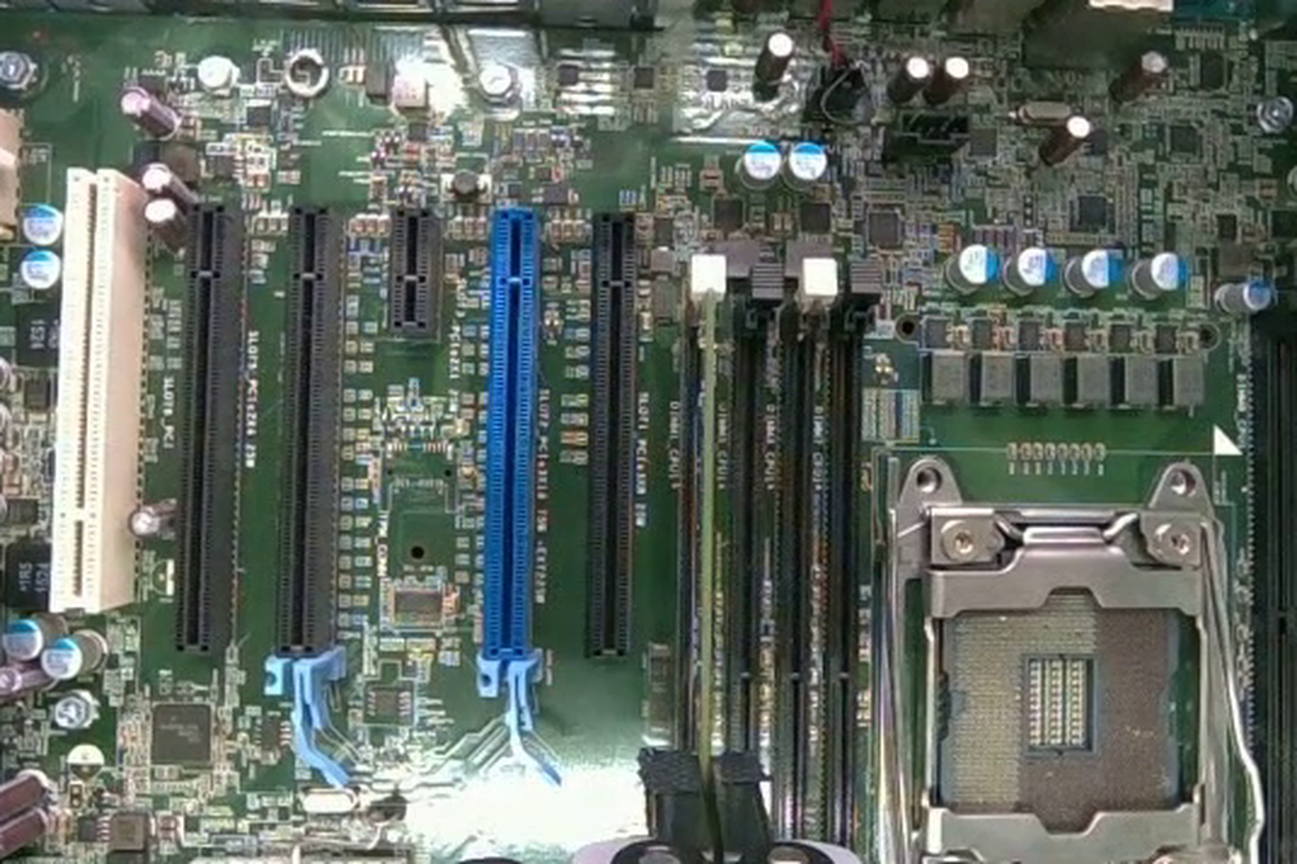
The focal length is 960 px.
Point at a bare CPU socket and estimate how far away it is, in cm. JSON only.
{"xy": [1058, 671], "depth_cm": 20.2}
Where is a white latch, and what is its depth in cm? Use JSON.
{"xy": [707, 277], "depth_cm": 18.5}
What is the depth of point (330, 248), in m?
0.199
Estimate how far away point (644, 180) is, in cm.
20.5
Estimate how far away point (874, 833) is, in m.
0.201
